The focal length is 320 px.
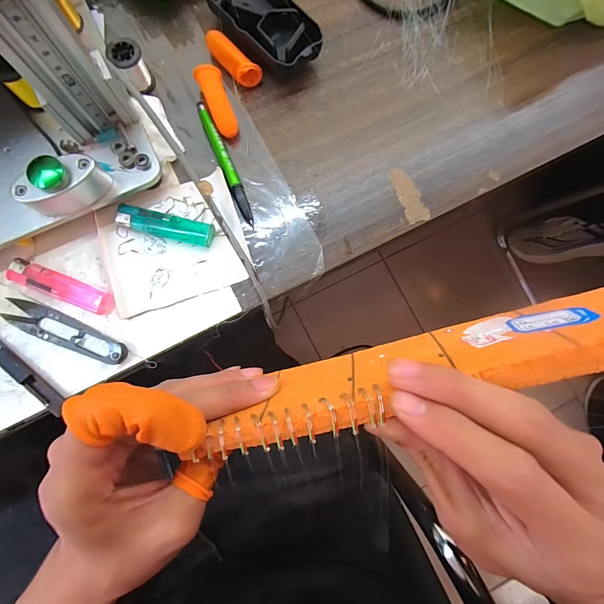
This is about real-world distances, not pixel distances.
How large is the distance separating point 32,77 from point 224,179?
0.417ft

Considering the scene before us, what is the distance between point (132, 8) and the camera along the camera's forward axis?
0.30m

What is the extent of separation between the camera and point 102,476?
130mm

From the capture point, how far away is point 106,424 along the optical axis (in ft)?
0.39

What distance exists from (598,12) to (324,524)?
544 mm

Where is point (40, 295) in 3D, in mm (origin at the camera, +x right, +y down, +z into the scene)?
(-206, -5, 255)

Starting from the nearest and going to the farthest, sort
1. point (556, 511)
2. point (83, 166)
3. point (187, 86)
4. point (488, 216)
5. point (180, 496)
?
point (556, 511) < point (180, 496) < point (83, 166) < point (187, 86) < point (488, 216)

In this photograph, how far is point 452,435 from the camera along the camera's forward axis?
11.5cm

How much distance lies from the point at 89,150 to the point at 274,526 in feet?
1.26

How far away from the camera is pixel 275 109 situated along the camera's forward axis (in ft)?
0.96

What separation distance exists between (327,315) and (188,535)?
0.82 meters

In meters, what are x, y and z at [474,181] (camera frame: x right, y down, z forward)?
(0.154, -0.107, 0.288)

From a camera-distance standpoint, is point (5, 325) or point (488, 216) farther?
point (488, 216)

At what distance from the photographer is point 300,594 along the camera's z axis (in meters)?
0.30

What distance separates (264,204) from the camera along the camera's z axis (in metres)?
0.28

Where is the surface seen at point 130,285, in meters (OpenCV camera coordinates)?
(-0.138, -0.013, 0.260)

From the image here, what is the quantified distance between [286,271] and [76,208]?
0.17 metres

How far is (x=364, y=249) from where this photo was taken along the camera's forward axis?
27.4 cm

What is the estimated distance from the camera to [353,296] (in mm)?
975

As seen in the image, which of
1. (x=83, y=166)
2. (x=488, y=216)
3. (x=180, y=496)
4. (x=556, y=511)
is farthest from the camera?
(x=488, y=216)

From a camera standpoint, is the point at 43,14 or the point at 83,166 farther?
the point at 83,166

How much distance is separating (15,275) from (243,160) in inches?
7.88
